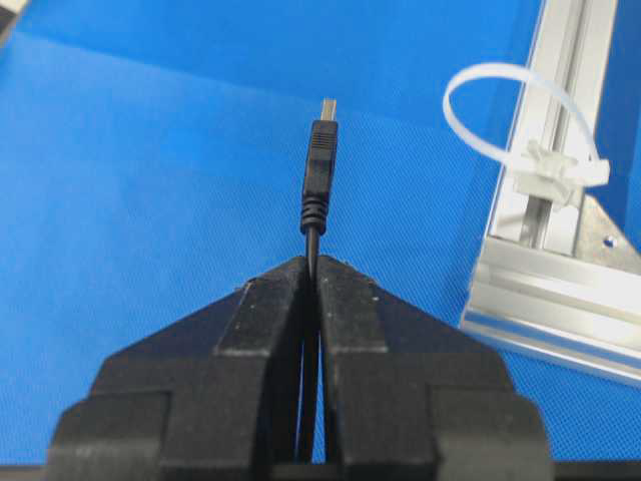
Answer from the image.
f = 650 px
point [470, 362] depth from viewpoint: 3.1 inches
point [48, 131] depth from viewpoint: 11.6 inches
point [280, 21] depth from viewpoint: 12.6 inches
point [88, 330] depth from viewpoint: 9.8 inches
